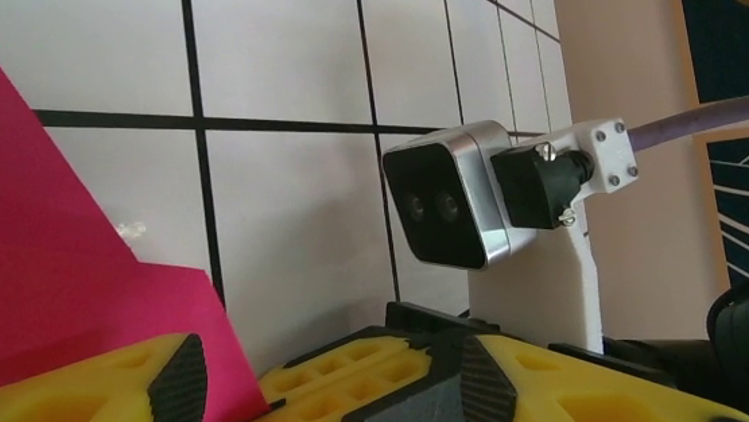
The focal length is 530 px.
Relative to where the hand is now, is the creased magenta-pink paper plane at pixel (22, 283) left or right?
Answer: To bring the tool in line with the creased magenta-pink paper plane at pixel (22, 283), nudge it left.
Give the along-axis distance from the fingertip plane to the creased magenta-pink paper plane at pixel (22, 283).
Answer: Ignoring sideways offset, the creased magenta-pink paper plane at pixel (22, 283) is ahead of the fingertips along the approach axis by 0.8 inches.
